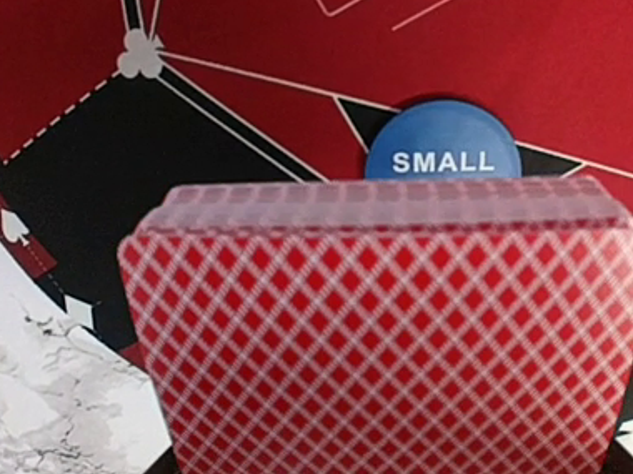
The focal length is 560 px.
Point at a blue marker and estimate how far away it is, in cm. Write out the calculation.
Position in the image: (442, 153)
Edge pixels: (374, 141), (514, 138)
Apparent span = sqrt((514 - 374)^2 + (141 - 138)^2) = 140 px
Actual span ≈ 4.3 cm
Distance = focal length * actual span / apparent span = 560 * 4.3 / 140 = 17.2 cm
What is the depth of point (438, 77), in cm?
16.6
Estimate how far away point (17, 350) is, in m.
0.20
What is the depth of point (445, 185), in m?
0.07
